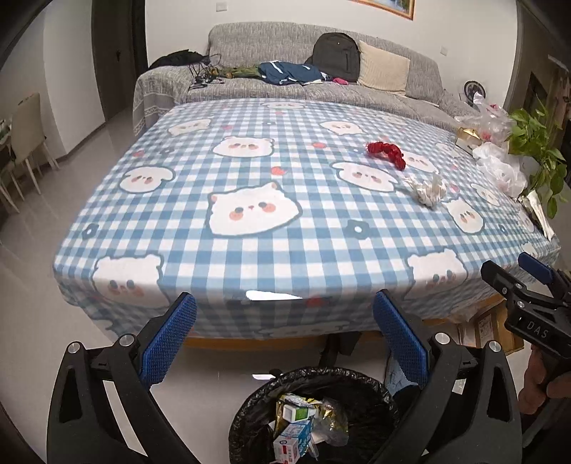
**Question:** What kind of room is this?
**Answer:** A living room

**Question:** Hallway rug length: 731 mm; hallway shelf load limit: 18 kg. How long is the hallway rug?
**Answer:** 731 mm

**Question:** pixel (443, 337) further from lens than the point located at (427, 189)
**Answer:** No.

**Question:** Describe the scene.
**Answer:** A table covered with a checked cloth printed with cartoon animal faces stands in front of a grey sofa. A crumpled red item and a crumpled whitish item lie on the cloth, and a bin with some rubbish in it is below the near edge. Black gripper fingers with blue pads reach in from the bottom, and a leafy plant is on the right.

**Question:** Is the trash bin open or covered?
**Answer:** The black-lined bin is open, and some rubbish can be seen inside it.

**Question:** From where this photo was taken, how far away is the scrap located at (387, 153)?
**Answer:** Around 34.7 centimetres.

